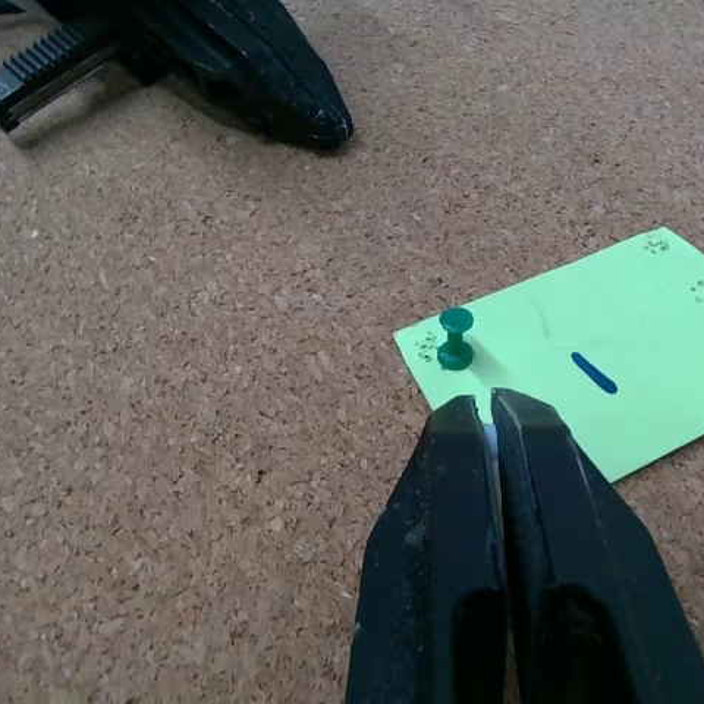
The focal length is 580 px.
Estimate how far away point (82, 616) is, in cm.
9.8
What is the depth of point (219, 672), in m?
0.093
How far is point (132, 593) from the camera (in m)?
0.100
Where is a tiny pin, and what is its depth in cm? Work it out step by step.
Pixel: (455, 338)
Endpoints: (455, 308), (455, 370)
Apparent size = 370 - 308 = 62 px
Actual size ≈ 1.4 cm
Distance = focal length · actual size / apparent size = 580 · 1.4 / 62 = 13.1 cm
